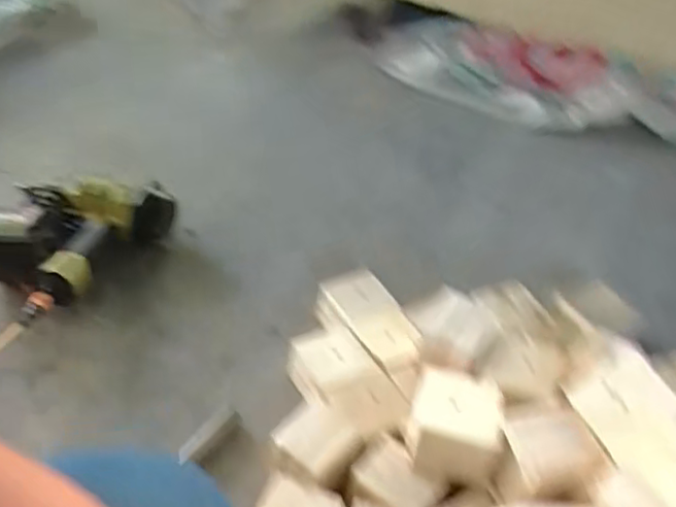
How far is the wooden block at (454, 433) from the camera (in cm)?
83.1
